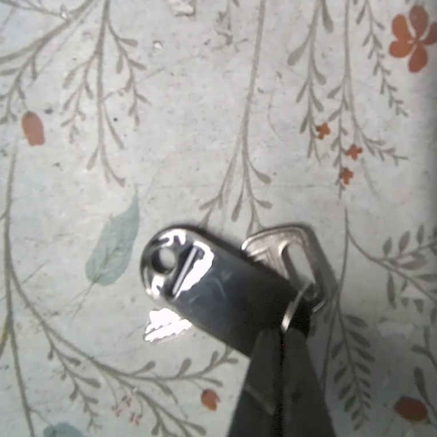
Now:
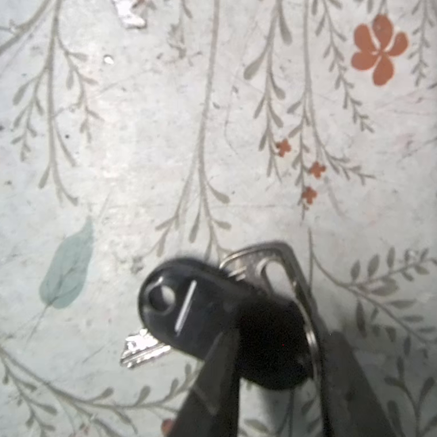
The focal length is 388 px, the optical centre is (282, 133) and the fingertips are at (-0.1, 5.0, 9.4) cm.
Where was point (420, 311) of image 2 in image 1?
out of view
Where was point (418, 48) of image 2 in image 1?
out of view
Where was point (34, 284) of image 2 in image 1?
[80, 262]
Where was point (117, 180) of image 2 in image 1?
[163, 161]
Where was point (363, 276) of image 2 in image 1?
[394, 252]
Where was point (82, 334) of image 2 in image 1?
[126, 310]
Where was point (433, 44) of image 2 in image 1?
out of view
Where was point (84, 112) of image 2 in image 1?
[132, 96]
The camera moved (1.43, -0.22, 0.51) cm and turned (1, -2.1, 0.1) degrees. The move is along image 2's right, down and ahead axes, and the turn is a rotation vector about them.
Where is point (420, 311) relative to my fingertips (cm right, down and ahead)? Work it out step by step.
Same point in image 1: out of view, so can't triangulate
Depth ≈ 10.3 cm
Right of the camera ≈ 3.7 cm
Down from the camera ≈ 4.5 cm
Offset = (right, down, depth) - fingertips = (3.7, 4.5, 10.3) - (-0.1, 5.0, 9.4) = (3.8, -0.5, 0.9) cm
Between the fingers? maybe
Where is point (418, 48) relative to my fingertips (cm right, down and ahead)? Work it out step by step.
Same point in image 1: out of view, so can't triangulate
Depth ≈ 9.3 cm
Right of the camera = (x - centre x) · depth / focal length = (418 - 282) · 9.3 / 388 = 3.3 cm
Down from the camera = (y - centre y) · depth / focal length = (48 - 133) · 9.3 / 388 = -2.0 cm
Offset = (right, down, depth) - fingertips = (3.3, -2.0, 9.3) - (-0.1, 5.0, 9.4) = (3.4, -7.0, -0.1) cm
Between the fingers? no
